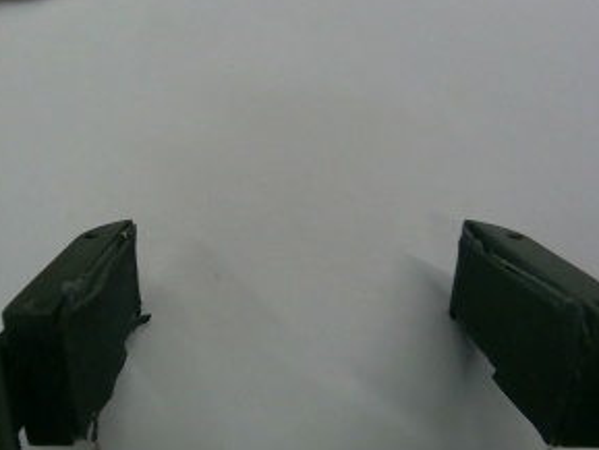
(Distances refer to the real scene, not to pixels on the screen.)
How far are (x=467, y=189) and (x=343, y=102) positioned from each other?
0.180ft

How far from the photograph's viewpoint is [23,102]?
15.8cm

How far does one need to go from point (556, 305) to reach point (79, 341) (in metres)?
0.08

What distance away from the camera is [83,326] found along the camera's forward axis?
69 millimetres

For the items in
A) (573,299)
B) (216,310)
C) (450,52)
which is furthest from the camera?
(450,52)

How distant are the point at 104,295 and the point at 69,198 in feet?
0.27

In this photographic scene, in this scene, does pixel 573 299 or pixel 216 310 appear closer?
pixel 573 299

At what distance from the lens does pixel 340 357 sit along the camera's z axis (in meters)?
0.13

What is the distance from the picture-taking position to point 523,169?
16.7 cm

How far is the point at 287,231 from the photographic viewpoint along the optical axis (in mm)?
147

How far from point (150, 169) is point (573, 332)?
0.13m

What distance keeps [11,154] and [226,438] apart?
0.390 feet

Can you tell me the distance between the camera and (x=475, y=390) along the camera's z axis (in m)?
0.13

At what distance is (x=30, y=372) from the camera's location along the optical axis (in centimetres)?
6.4

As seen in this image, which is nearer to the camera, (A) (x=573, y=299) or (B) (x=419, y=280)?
(A) (x=573, y=299)

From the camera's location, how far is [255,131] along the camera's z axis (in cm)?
16.3

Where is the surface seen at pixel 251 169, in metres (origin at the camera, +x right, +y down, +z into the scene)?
(-0.017, -0.019, 0.155)

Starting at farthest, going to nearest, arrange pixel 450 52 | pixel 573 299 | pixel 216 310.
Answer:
pixel 450 52
pixel 216 310
pixel 573 299

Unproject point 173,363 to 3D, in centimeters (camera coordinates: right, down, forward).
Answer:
(-3.6, 3.9, 12.4)

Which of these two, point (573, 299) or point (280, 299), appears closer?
point (573, 299)

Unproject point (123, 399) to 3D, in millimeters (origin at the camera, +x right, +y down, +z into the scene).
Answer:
(-48, 48, 119)

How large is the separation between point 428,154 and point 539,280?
0.299ft

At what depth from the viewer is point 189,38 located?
0.18 m
